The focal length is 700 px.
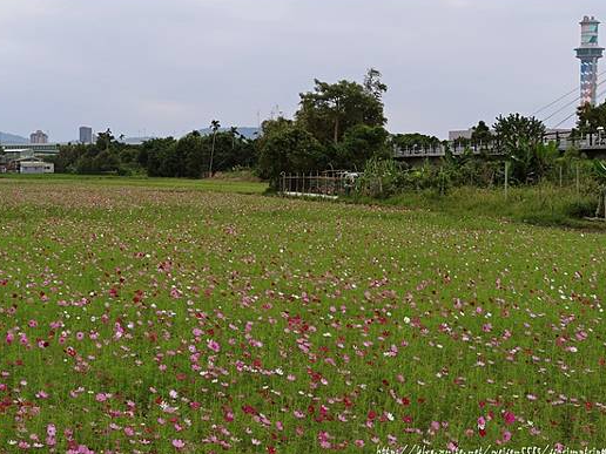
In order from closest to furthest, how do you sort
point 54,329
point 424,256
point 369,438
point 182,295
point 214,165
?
point 369,438
point 54,329
point 182,295
point 424,256
point 214,165

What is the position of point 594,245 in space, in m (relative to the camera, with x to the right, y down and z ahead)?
(5.41, 0.35, 13.04)

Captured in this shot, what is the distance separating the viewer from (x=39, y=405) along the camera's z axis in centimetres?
372

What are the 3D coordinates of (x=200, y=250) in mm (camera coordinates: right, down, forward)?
(-1568, 358, 10727)

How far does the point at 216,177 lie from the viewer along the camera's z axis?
6411 centimetres

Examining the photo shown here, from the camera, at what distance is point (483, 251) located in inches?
466

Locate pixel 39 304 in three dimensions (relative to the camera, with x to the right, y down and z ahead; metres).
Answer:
(-2.17, 0.64, 5.78)

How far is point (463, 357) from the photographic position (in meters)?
5.32

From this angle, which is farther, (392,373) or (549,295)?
(549,295)

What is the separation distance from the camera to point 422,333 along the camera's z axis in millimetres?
5909

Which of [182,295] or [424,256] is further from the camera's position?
[424,256]

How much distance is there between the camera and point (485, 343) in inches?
226

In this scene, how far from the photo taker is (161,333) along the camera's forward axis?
17.7ft

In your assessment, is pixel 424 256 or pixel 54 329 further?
pixel 424 256

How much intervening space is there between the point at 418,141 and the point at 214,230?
57.0m

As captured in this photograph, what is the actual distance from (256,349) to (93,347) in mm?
1162

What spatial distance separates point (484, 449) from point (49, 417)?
214 centimetres

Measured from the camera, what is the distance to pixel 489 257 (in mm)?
11056

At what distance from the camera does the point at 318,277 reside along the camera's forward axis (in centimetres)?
867

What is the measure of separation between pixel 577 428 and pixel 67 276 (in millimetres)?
5301

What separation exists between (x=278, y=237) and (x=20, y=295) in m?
7.56

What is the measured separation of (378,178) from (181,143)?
4134cm

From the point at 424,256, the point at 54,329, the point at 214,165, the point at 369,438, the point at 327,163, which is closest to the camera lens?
the point at 369,438
